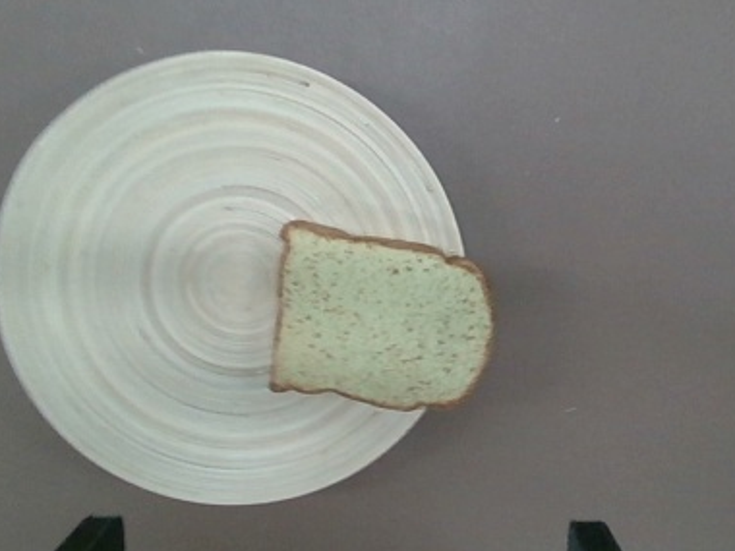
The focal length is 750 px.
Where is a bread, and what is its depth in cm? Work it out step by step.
Pixel: (383, 325)
Opposite edges: (280, 304), (492, 337)
Apparent size = sqrt((492 - 280)^2 + (337 - 304)^2) = 215 px
Real size: about 14.0 cm
Distance from the camera = focal length * real size / apparent size = 750 * 14.0 / 215 = 48.8 cm
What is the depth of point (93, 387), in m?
0.50
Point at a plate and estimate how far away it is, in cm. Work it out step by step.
Pixel: (147, 205)
Opposite edges: (164, 493), (274, 58)
Apparent size = sqrt((274 - 164)^2 + (493 - 58)^2) = 449 px
Real size: about 30.2 cm
Distance from the camera = focal length * real size / apparent size = 750 * 30.2 / 449 = 50.4 cm
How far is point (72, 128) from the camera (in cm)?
45.5
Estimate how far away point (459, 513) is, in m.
0.57
